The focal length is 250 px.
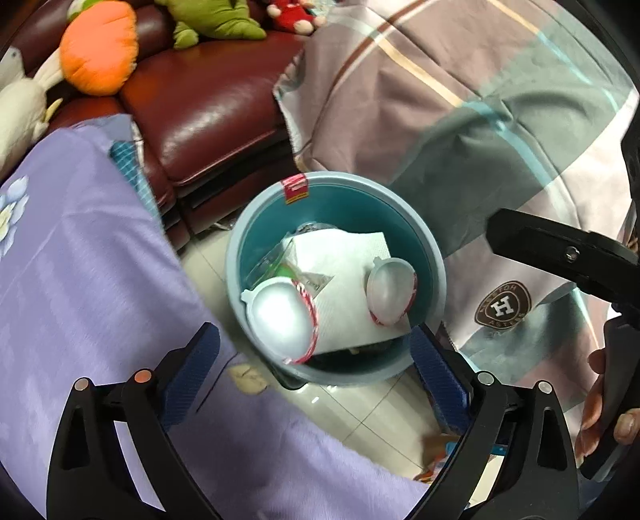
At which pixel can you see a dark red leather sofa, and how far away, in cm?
[208, 108], 33.6 cm

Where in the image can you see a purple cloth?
(80, 260)

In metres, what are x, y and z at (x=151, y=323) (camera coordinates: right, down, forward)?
(-0.105, 0.040, 0.130)

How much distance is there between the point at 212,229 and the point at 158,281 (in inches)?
22.33

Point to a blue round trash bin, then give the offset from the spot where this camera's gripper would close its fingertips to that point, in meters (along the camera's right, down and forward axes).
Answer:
(430,256), offset (0.137, -0.039, 0.133)

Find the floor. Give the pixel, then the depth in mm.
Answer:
(387, 427), 545 mm

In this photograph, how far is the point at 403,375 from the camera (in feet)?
2.021

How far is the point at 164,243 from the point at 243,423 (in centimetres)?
17.5

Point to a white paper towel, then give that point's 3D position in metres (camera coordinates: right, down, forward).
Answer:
[344,276], at (0.033, 0.017, 0.253)

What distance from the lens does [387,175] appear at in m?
0.280

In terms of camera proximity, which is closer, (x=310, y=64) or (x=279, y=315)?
(x=279, y=315)

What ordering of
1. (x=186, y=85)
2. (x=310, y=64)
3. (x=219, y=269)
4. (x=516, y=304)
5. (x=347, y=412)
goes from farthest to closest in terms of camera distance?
(x=219, y=269) > (x=347, y=412) > (x=186, y=85) > (x=310, y=64) > (x=516, y=304)

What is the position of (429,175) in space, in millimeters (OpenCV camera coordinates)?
(144, -105, 265)

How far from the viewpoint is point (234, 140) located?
1.229ft

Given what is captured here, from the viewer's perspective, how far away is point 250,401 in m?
0.169

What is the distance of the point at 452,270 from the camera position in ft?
0.865

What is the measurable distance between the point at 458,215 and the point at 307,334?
214 millimetres

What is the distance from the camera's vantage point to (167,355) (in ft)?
0.255

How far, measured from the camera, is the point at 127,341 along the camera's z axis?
11.6cm

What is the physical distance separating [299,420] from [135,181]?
35.5 centimetres

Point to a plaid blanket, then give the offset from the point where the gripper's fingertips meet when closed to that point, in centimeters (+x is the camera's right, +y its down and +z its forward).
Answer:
[460, 120], offset (15.6, -18.3, 6.4)

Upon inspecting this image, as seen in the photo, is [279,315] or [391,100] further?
[391,100]

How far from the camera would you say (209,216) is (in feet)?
1.729
